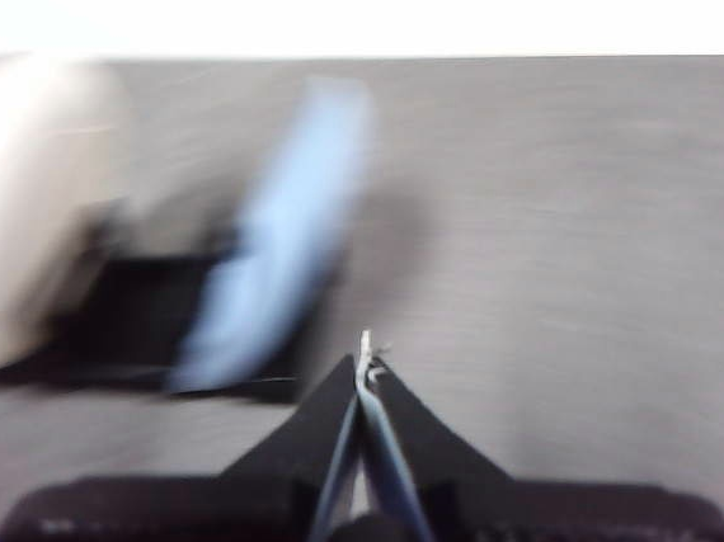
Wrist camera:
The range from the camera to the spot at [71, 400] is 38.4 centimetres.
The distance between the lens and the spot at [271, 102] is 64.4 centimetres.
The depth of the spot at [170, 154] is 58.5 centimetres.
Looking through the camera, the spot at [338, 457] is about 9.2 centimetres away.
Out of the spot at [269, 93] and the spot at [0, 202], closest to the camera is the spot at [0, 202].
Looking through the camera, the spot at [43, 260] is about 35.3 centimetres away.
